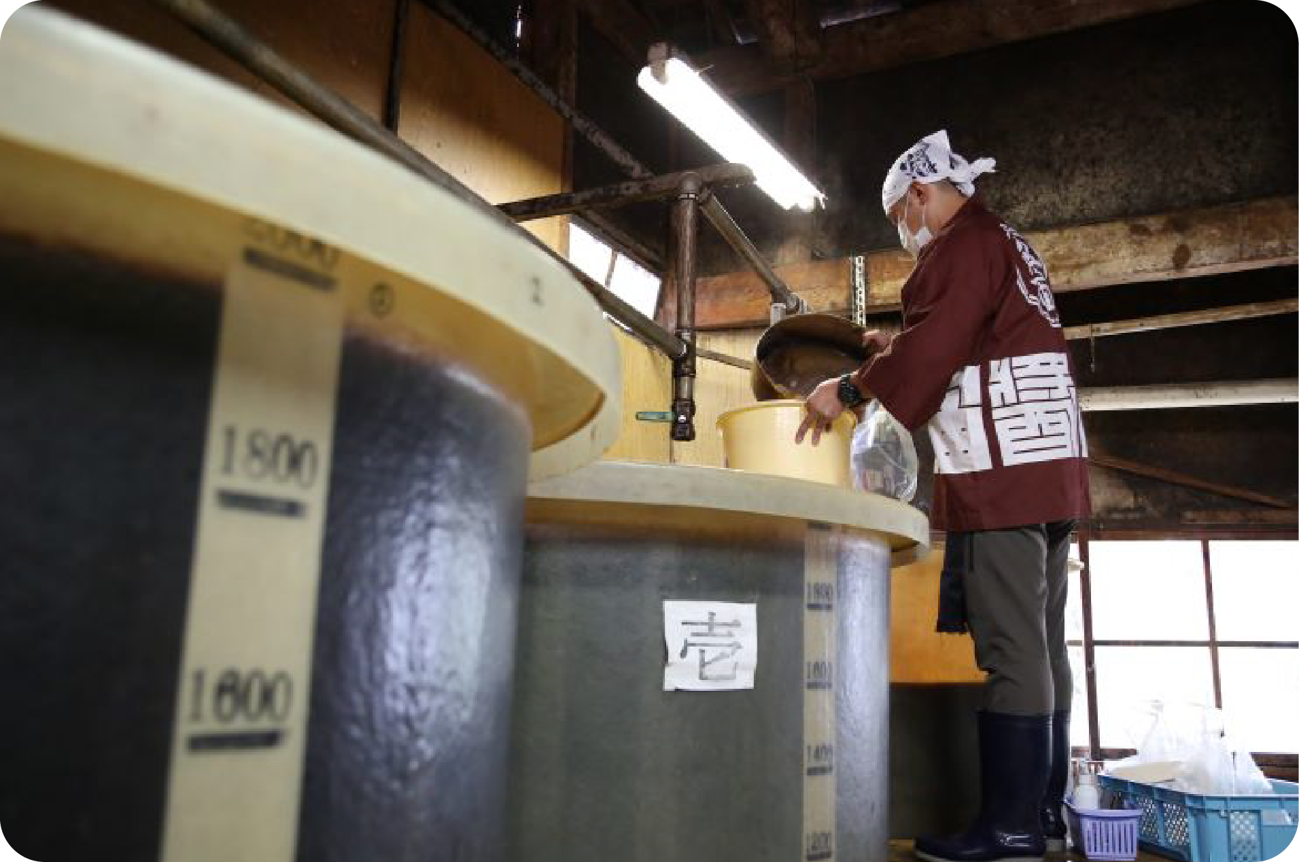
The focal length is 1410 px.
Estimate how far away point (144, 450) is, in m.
1.416
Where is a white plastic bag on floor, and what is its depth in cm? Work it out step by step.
Location: (1196, 753)
Endpoints: (1146, 733), (1270, 784)
Size in the image = √((1270 - 1146)² + (784 - 733)²) = 134 px
Physical size ≈ 31.2 cm
Distance = focal length · physical size / size in the image = 1410 · 31.2 / 134 = 328.3 cm
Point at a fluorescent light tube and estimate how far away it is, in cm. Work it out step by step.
Location: (728, 132)
Endpoints: (646, 66), (815, 206)
Size in the image = √((815 - 646)² + (206 - 66)²) = 219 px
Physical size ≈ 68.1 cm
Distance = focal length · physical size / size in the image = 1410 · 68.1 / 219 = 438.5 cm
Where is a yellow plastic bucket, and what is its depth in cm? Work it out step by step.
Location: (778, 447)
Endpoints: (717, 427), (847, 457)
Size in the image = √((847 - 717)² + (457 - 427)²) = 133 px
Physical size ≈ 27.1 cm
Distance = focal length · physical size / size in the image = 1410 · 27.1 / 133 = 287.3 cm
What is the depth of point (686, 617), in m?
2.081
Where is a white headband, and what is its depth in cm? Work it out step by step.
Location: (932, 169)
Endpoints: (885, 178), (994, 159)
Size in the image = √((994 - 885)² + (178 - 159)²) = 111 px
Physical size ≈ 23.6 cm
Distance = focal length · physical size / size in the image = 1410 · 23.6 / 111 = 299.8 cm
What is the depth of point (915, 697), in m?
3.128
